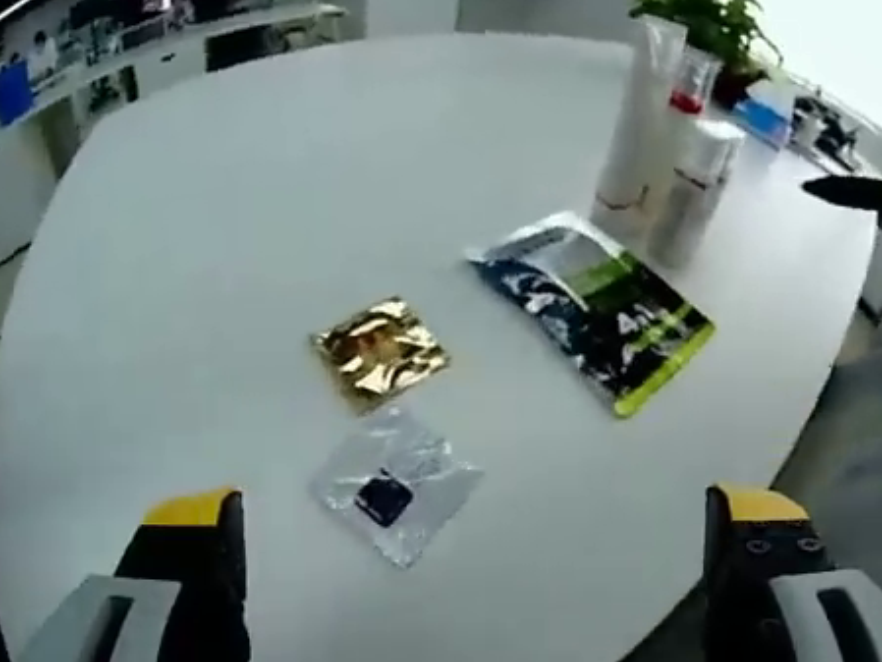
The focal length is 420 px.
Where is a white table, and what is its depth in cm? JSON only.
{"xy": [187, 226], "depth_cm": 31.0}
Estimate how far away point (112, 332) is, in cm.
22.6
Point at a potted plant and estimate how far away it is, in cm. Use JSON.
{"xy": [708, 14], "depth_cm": 66.5}
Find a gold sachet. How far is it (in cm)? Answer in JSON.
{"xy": [380, 350], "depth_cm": 23.8}
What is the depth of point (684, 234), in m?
0.285
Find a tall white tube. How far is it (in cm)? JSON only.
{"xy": [643, 128], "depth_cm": 25.5}
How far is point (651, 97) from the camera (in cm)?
23.8
